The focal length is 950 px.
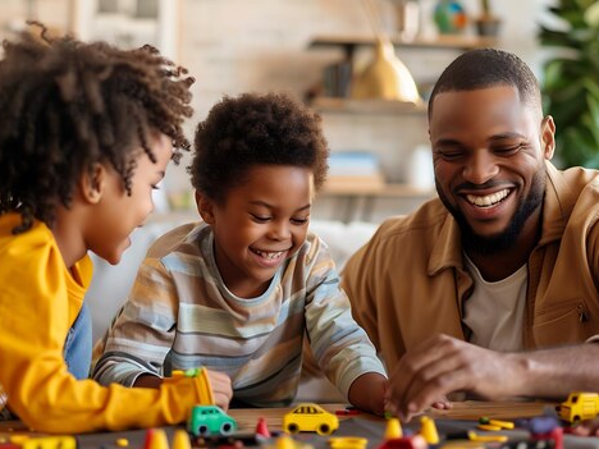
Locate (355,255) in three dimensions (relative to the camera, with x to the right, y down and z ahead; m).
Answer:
(0.14, 0.07, 2.32)

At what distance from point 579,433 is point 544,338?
681 mm

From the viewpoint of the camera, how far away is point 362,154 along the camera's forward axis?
5844 mm

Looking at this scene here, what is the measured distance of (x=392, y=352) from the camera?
2.15m

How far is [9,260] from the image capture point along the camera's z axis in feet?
4.13

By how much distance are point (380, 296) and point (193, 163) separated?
0.57 meters

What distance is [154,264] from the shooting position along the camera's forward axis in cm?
172

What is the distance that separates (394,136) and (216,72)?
1201 millimetres

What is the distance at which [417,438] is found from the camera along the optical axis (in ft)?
3.54

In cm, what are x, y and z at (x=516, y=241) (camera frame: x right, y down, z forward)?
(45, 3, 196)

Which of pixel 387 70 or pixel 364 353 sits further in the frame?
pixel 387 70

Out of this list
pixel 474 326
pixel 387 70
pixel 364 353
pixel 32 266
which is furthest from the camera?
pixel 387 70

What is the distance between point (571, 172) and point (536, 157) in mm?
177

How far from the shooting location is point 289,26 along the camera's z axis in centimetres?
601

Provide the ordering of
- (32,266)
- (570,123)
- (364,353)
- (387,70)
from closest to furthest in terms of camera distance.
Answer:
(32,266) → (364,353) → (387,70) → (570,123)

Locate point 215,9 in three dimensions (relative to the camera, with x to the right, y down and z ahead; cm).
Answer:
(-52, -134, 595)

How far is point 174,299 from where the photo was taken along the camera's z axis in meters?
1.71

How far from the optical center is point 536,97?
1949 millimetres

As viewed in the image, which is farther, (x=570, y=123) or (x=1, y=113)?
(x=570, y=123)

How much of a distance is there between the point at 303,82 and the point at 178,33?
83cm

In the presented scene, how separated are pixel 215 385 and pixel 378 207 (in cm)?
481

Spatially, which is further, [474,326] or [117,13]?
[117,13]

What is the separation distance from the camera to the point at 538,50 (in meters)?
6.09
